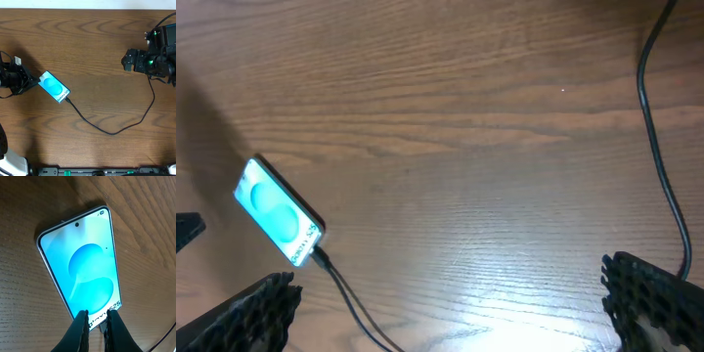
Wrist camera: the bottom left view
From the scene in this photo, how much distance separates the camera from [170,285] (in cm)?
32.6

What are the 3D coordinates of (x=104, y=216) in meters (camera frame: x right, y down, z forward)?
(0.015, -0.042, 0.141)

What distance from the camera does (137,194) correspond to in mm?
167

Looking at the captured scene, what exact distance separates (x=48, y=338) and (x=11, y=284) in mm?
85

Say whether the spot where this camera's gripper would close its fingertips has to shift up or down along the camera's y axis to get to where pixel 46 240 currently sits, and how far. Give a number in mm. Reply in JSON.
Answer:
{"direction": "up", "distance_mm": 52}

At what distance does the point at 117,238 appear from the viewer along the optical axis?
176 mm

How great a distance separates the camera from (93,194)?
137 millimetres

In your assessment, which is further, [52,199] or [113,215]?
[113,215]

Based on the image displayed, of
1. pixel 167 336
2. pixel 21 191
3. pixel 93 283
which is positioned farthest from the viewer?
pixel 167 336

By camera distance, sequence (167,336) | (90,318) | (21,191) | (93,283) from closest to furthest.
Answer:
(21,191) → (93,283) → (90,318) → (167,336)

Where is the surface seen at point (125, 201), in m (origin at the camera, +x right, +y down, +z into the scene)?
(0.039, -0.064, 0.162)

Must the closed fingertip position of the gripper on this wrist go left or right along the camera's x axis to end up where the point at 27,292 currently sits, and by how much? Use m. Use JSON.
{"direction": "left", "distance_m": 0.055}

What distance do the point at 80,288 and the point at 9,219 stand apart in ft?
0.29

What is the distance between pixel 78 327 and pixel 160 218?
0.637 feet

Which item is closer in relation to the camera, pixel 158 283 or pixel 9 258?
pixel 9 258

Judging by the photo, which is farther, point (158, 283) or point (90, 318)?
point (158, 283)

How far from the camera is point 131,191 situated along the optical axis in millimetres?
160

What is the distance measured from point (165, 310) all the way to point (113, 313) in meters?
0.35

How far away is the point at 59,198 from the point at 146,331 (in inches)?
13.44

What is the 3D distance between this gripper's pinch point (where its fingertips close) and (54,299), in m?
0.07

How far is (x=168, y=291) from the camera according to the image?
1.097 feet

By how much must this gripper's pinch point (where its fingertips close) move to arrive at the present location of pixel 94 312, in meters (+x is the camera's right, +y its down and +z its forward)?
(0.004, 0.024, 0.094)

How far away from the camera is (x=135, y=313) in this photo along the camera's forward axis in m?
0.28

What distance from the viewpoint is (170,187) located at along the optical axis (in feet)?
0.64

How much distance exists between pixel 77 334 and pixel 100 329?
17.5cm

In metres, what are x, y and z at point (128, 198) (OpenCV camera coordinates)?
(0.042, -0.068, 0.162)

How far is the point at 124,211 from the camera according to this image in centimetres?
16.6
